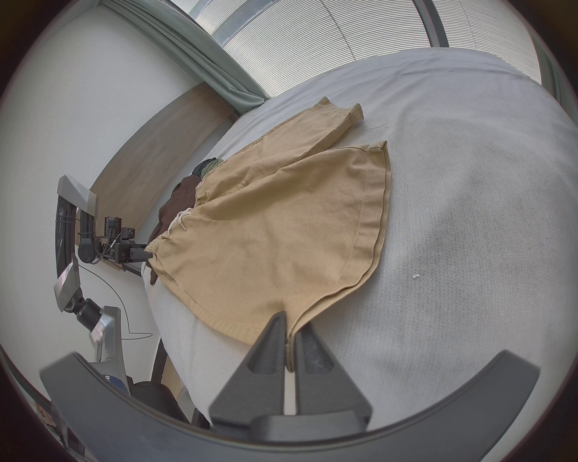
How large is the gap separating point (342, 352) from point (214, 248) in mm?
220

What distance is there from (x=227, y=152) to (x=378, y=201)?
63.9 cm

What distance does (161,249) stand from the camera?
0.971 ft

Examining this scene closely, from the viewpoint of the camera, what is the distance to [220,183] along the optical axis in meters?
0.33

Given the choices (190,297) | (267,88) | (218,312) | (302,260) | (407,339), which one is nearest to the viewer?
(407,339)

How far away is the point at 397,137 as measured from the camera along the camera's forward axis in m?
0.15

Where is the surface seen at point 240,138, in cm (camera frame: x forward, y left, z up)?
(59.6, 20.2, 39.6)

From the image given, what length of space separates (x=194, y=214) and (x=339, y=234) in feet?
1.00

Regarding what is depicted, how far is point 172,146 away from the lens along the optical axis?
0.81 metres

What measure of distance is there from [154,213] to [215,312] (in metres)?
0.96

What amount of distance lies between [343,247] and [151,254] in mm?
430

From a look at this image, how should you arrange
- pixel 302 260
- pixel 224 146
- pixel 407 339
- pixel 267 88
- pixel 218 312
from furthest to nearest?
1. pixel 267 88
2. pixel 224 146
3. pixel 218 312
4. pixel 302 260
5. pixel 407 339

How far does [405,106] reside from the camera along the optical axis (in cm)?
17.2

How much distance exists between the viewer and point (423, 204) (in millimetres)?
104

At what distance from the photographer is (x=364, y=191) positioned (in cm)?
14.1

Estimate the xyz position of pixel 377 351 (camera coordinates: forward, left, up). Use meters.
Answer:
(0.078, -0.059, -0.079)

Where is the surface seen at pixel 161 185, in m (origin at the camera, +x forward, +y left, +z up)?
(0.786, 0.785, 0.283)

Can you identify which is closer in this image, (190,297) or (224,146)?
(190,297)

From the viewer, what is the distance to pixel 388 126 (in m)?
0.17

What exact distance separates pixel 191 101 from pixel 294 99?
3.007 feet

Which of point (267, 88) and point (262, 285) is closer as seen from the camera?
point (262, 285)

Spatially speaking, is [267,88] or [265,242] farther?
[267,88]

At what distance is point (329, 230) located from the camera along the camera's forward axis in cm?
14.5
